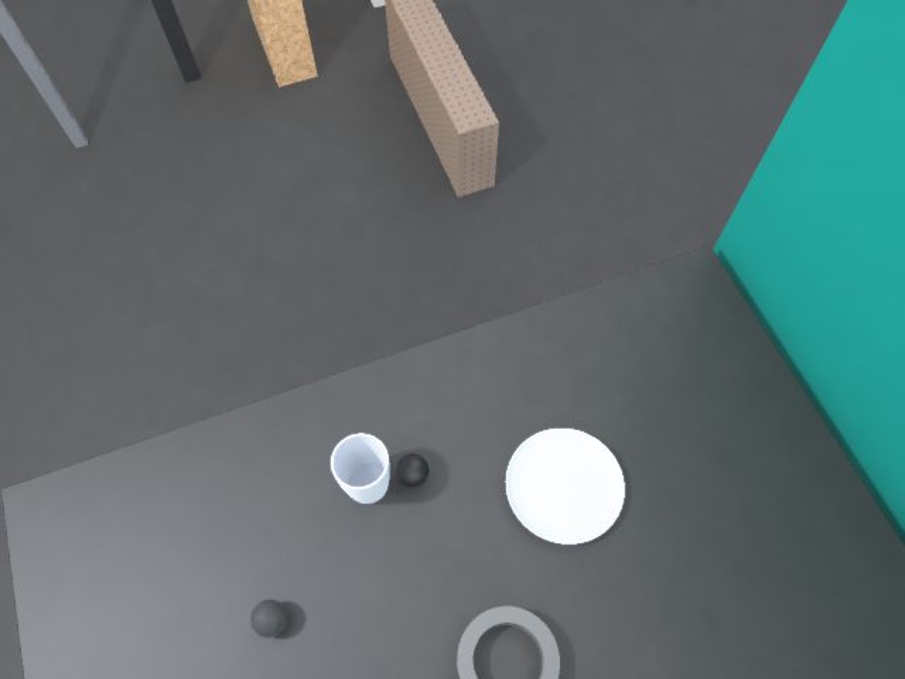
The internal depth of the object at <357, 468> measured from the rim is 8.6 cm.
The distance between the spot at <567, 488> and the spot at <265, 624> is 37.8 cm.
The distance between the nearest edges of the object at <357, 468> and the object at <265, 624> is 13.8 cm.
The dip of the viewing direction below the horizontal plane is 63 deg.
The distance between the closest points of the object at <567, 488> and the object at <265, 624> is 28.0 cm.
